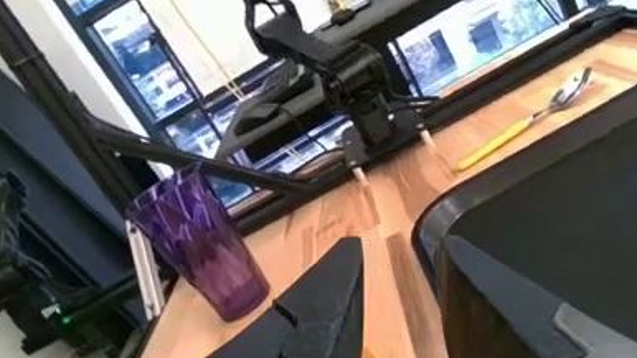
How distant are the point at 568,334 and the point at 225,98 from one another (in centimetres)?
348.7

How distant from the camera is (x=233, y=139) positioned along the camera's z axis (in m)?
1.205

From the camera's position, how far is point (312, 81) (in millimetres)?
1231

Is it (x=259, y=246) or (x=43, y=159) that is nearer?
(x=259, y=246)

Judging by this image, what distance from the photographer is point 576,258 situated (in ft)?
1.203

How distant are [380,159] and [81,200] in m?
2.830

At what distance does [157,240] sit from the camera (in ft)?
1.825

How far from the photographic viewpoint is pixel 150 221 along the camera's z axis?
1.806 ft

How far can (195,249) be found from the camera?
559mm

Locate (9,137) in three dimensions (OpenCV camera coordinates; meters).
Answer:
(-1.693, -0.229, 3.031)

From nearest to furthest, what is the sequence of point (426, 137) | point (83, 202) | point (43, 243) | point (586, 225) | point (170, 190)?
1. point (586, 225)
2. point (170, 190)
3. point (426, 137)
4. point (43, 243)
5. point (83, 202)

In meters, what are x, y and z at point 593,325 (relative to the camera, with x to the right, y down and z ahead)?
(0.035, 0.019, 0.066)

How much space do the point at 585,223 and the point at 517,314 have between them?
37.0 centimetres

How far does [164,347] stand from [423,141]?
42.3 centimetres

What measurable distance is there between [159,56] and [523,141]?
3393 mm

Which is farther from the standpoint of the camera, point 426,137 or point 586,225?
point 426,137

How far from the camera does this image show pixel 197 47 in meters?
3.336

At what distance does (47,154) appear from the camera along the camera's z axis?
3153 millimetres

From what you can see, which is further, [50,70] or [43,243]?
[43,243]

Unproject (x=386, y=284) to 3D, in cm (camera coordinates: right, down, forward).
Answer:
(6.3, 9.5, 48.0)

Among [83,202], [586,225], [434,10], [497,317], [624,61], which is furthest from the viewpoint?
[83,202]

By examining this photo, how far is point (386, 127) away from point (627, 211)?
414mm

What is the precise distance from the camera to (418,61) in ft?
10.676
